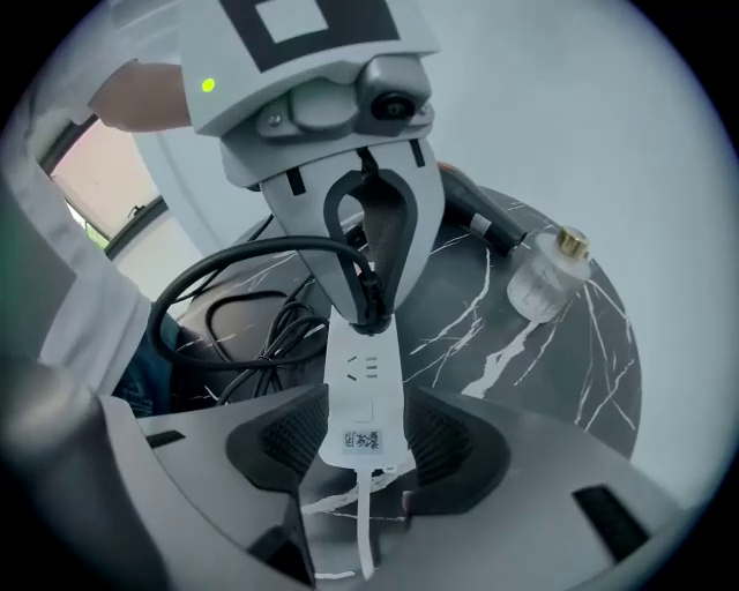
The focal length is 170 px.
The camera is separated from the spot at (345, 324) by fourteen centimetres.
The spot at (345, 324) and the spot at (265, 275) are seventeen centimetres apart.
distance from the spot at (491, 352) to the spot at (475, 217) is roughly nineteen centimetres
The spot at (291, 260) sits twenty-five centimetres from the camera.
From where the picture was taken, the spot at (491, 352) is about fourteen centimetres away.
By my estimate, the spot at (265, 275) is twenty-four centimetres from the camera.
